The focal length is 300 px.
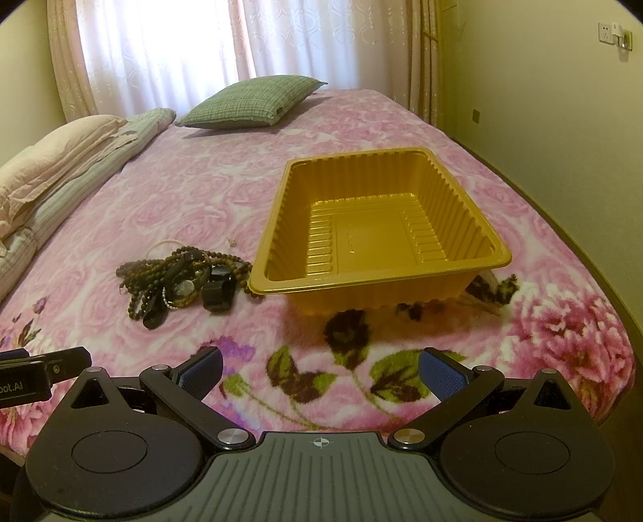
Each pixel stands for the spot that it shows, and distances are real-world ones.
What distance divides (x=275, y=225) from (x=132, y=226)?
357mm

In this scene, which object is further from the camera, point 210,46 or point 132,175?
point 210,46

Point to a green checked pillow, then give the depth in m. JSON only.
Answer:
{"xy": [250, 102], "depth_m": 0.804}

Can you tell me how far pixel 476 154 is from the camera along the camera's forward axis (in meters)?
1.734

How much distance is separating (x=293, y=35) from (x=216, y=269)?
1796 millimetres

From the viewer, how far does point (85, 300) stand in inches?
12.94

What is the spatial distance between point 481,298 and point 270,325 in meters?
0.203

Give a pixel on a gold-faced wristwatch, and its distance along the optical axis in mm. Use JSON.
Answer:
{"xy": [183, 288], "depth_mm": 310}

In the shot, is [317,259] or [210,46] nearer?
[317,259]

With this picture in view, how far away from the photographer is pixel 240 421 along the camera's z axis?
0.668ft

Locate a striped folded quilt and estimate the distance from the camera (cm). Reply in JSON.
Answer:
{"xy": [67, 202], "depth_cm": 56.5}

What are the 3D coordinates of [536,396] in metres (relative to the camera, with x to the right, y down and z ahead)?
(0.059, 0.033, 0.062)

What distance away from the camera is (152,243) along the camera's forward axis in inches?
16.27

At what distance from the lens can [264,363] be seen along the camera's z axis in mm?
243

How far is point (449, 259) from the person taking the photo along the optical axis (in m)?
0.300

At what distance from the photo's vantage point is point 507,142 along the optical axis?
1.359m

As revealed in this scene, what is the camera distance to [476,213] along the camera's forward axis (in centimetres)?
25.3

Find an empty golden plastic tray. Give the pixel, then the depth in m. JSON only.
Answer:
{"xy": [374, 277], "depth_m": 0.217}

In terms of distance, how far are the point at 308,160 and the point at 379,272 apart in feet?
0.768

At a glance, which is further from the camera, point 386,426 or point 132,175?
point 132,175

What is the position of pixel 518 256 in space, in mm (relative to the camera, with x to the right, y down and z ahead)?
(226, -23, 291)
